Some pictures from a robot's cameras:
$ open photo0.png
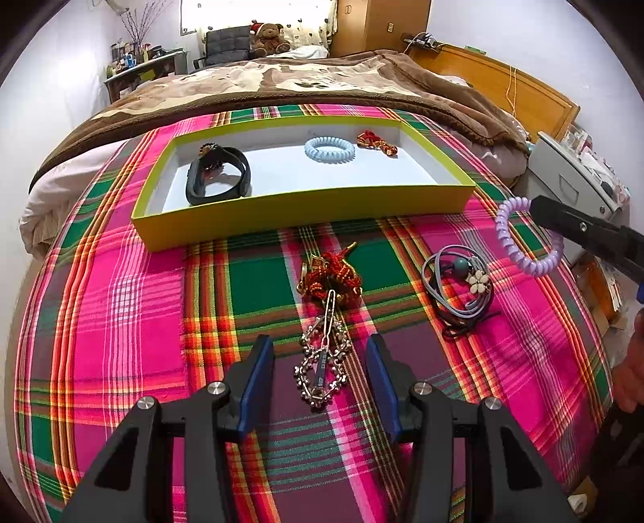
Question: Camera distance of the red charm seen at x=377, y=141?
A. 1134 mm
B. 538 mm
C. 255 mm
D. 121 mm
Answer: C

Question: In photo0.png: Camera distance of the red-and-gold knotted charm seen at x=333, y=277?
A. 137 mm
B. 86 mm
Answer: A

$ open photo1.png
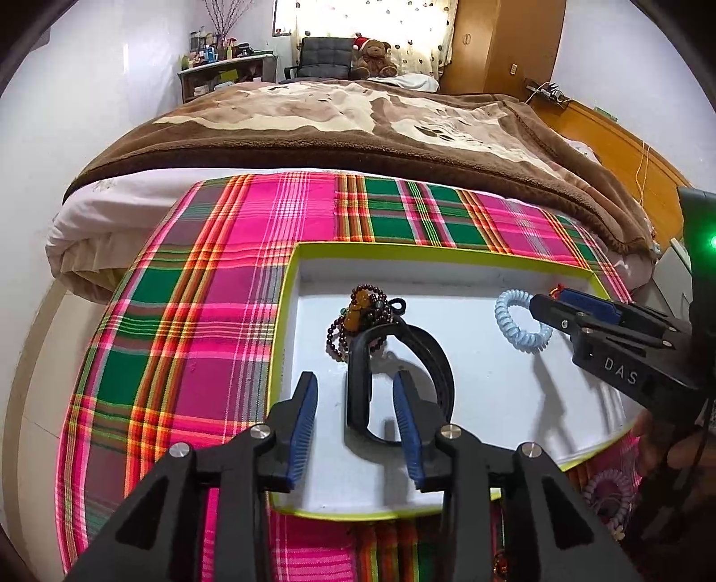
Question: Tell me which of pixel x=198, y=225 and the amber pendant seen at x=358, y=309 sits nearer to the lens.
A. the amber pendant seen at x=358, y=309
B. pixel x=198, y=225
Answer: A

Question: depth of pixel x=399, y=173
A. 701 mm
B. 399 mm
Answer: B

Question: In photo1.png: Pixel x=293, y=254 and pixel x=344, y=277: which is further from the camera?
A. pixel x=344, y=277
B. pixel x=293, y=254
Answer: A

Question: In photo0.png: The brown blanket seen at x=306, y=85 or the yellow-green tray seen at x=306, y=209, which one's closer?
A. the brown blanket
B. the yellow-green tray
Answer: B

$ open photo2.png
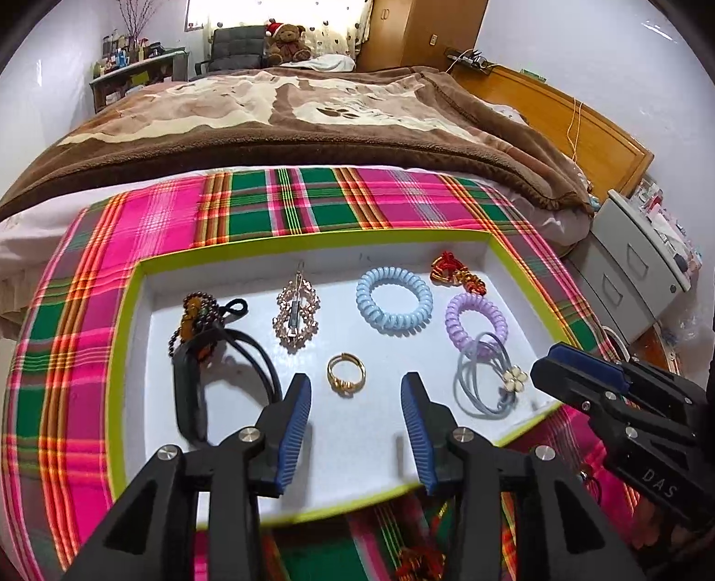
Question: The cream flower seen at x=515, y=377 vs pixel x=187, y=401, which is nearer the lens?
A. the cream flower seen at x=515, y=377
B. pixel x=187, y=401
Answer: B

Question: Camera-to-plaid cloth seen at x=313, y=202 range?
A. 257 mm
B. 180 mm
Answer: A

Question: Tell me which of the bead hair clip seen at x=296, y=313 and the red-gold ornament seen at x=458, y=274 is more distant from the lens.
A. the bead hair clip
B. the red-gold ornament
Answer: B

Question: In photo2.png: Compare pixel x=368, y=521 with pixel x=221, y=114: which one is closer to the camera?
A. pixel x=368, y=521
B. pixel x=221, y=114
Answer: A

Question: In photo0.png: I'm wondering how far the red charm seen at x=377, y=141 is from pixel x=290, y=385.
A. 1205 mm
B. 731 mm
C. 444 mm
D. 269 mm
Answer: D

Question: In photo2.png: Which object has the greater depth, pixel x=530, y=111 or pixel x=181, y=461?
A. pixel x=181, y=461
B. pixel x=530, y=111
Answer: B

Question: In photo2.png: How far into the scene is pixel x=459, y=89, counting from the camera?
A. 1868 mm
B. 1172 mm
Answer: B

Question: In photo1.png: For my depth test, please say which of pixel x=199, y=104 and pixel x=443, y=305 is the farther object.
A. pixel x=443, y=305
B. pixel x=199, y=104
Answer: B

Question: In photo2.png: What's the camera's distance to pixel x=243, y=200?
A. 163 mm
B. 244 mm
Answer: B

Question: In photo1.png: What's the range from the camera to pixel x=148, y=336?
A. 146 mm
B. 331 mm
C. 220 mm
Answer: A

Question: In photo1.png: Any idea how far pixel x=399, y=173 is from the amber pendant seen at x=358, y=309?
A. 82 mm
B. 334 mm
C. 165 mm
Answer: B

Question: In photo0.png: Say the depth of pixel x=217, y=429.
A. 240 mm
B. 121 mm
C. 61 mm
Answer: C

